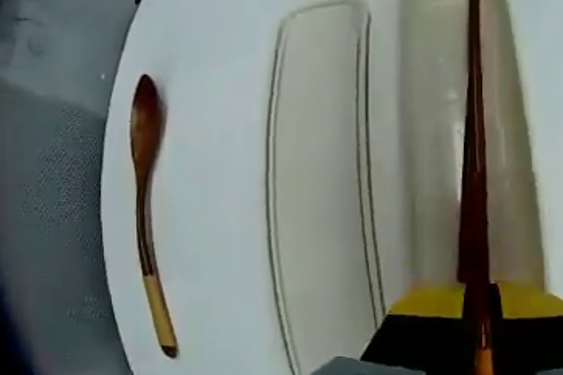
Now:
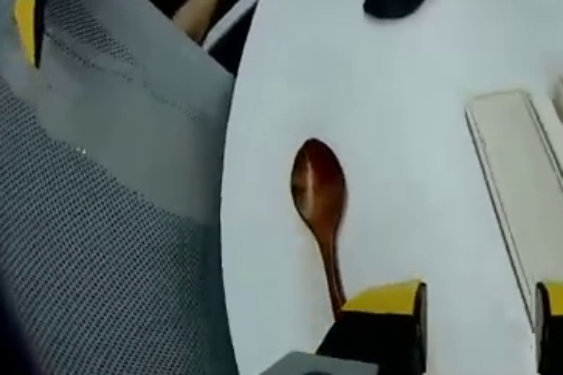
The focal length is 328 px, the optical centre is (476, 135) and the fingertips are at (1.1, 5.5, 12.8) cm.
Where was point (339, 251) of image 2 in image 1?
[155, 192]
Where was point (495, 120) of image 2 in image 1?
[307, 38]
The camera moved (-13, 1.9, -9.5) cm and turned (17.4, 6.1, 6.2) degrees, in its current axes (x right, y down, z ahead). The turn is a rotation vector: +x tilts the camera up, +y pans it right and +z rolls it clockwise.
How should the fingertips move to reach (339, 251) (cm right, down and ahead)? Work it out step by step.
Same point in image 1: (155, 192)
Lens distortion: too large to triangulate
Depth by eye ~ 18.6 cm
Right of the camera ~ -8.7 cm
Down from the camera ~ 7.4 cm
From the fingertips = (right, down, depth) - fingertips = (-8.7, 7.4, 18.6) - (1.1, 5.5, 12.8) = (-9.8, 1.9, 5.8) cm
Between the fingers? no
